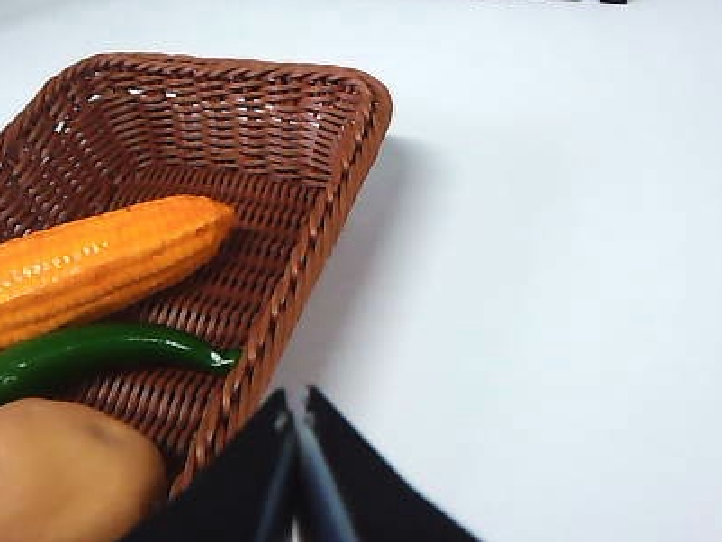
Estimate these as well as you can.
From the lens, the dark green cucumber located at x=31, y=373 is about 12.9 in away.
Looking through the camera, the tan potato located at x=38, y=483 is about 10.4 in away.
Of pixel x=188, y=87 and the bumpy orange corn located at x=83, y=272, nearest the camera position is the bumpy orange corn located at x=83, y=272.
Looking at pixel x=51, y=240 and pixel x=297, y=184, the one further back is pixel x=297, y=184.
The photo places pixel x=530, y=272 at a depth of 15.5 in.
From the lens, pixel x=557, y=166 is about 17.4 in away.
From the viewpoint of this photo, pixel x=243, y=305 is 14.9 in away.
